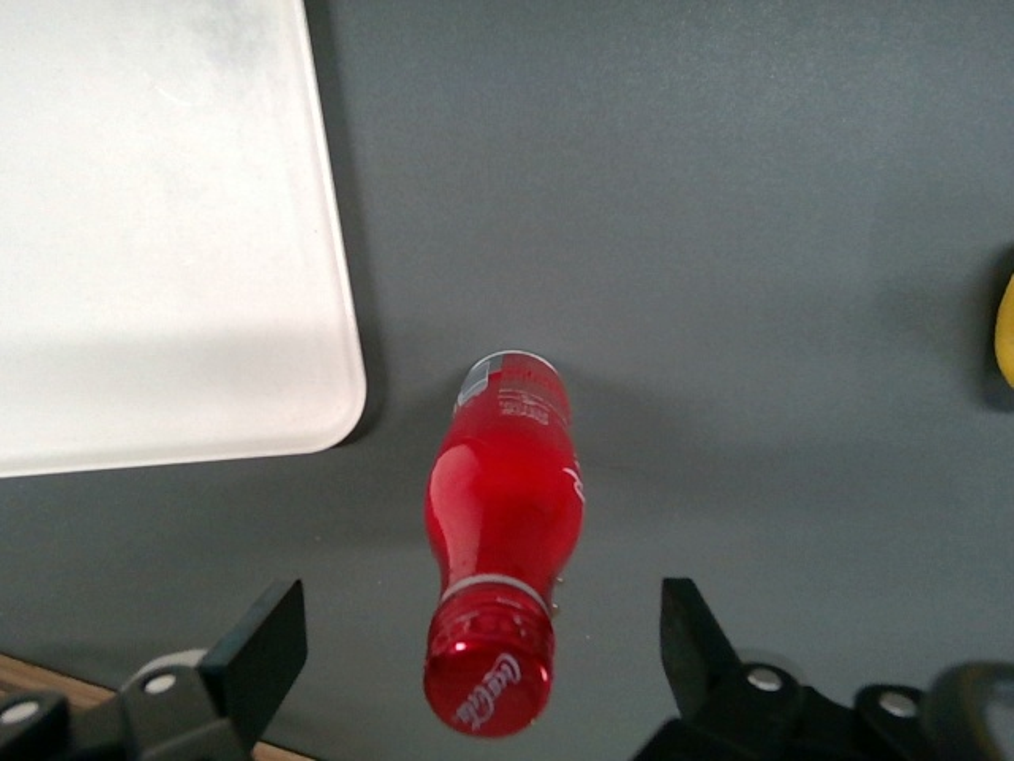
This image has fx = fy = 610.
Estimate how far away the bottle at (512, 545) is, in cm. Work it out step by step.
Physical size ≈ 4.0 cm
Edge pixels: (429, 536), (571, 552)
Size in pixels = √((571 − 429)² + (552 − 536)²) = 143 px
Depth = focal length × physical size / size in pixels = 610 × 4.0 / 143 = 17.1 cm
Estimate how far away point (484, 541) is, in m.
0.152
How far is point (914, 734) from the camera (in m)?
0.082
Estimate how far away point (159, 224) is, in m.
0.271
